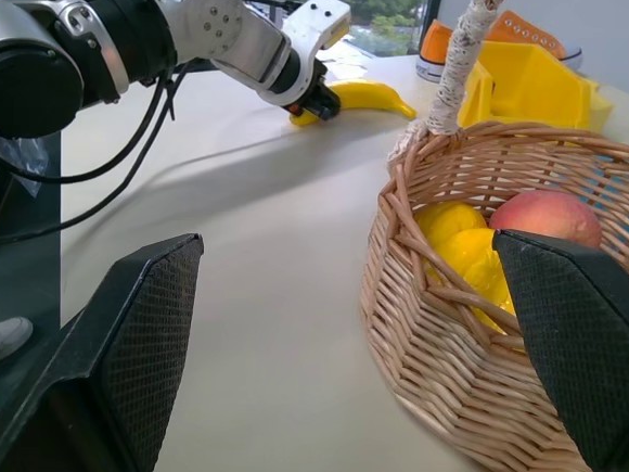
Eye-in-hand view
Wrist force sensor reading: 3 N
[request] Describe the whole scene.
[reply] A robot's open gripper is over a pale tabletop, with a wicker basket of yellow and reddish fruit-like items on the right. Another robot arm reaches in from the upper left to a banana on the table. Behind the basket are a yellow plastic bin and an orange shoe, and a window shows greenery outside.
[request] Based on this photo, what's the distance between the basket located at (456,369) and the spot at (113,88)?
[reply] 10.3 in
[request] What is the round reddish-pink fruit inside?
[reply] A wicker basket
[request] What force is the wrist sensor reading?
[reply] The wrist force sensor reads 3 N.
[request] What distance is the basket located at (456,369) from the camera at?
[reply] 7.3 in
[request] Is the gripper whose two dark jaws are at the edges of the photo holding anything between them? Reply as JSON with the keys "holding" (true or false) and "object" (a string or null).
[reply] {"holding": false, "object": null}
